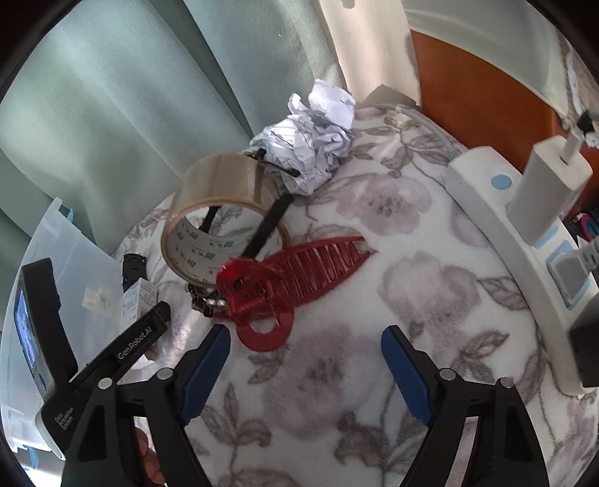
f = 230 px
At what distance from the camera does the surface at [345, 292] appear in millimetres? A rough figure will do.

138mm

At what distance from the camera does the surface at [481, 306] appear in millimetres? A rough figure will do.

100mm

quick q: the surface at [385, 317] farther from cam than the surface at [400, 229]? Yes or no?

no

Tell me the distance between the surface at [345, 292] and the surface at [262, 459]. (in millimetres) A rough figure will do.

120mm

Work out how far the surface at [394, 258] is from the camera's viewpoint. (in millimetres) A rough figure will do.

136mm

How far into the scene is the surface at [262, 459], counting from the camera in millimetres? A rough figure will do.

102mm

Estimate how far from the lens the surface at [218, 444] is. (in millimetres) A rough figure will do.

115mm

